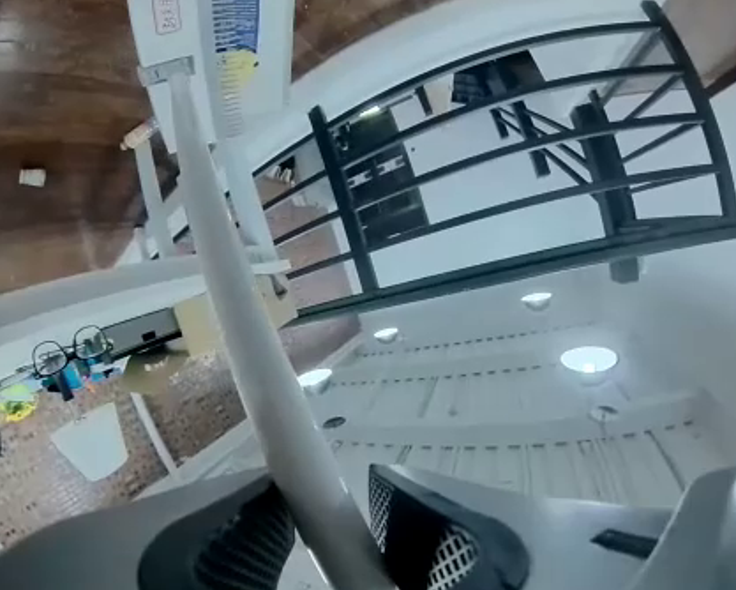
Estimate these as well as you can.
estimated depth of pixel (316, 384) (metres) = 3.18
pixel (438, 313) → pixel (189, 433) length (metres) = 5.36
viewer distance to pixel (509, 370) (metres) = 4.14
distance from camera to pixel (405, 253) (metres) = 6.13
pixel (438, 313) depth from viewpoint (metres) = 6.06
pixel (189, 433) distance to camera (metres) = 2.82
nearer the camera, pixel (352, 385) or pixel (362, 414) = pixel (362, 414)
